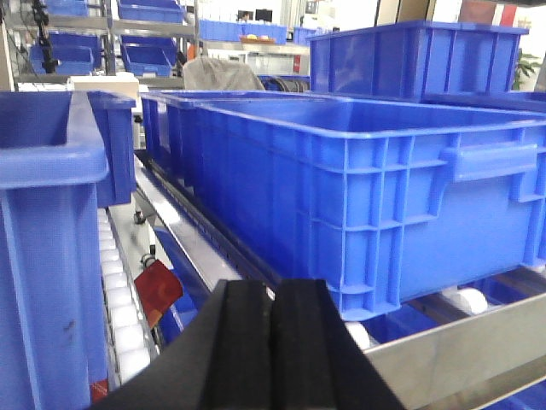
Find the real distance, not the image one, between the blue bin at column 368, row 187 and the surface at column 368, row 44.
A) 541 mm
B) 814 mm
B)
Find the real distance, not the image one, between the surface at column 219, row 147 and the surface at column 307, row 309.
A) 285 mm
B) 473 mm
B)
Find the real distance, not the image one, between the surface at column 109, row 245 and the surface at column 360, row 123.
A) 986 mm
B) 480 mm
B)
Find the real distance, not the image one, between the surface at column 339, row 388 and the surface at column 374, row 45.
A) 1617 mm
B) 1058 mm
B)
